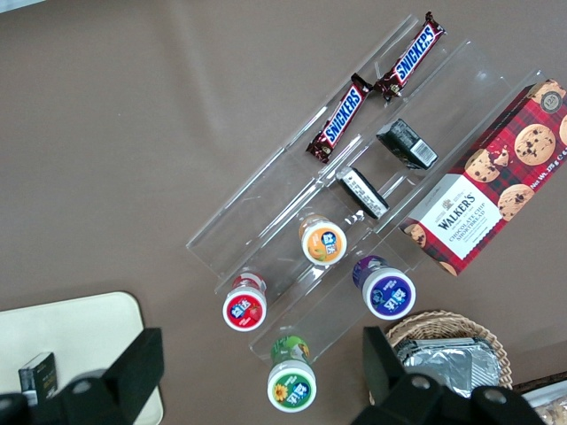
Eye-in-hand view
> Find the difference in distance from the camera, the surface at (370, 254) versus the surface at (487, 218). In centimeters, please.
14.4
> depth from camera for the surface at (225, 380)
In centimeters, please.
59.2
> Tell me the distance between the surface at (426, 195) and the surface at (370, 254). In centimeters, please.
12.4
> Taking depth into account, what's the distance between the surface at (313, 381) and the surface at (142, 86), in centimeters?
47.9
> Let me check the distance from the surface at (253, 221) to the surface at (487, 218). In centimeters, please.
32.5
> In terms of depth, which comes first from the camera: the surface at (313, 381) or the surface at (253, 221)?
surface at (313, 381)
> Tell me the distance from the viewpoint to the surface at (142, 86). In centimeters, please.
53.9
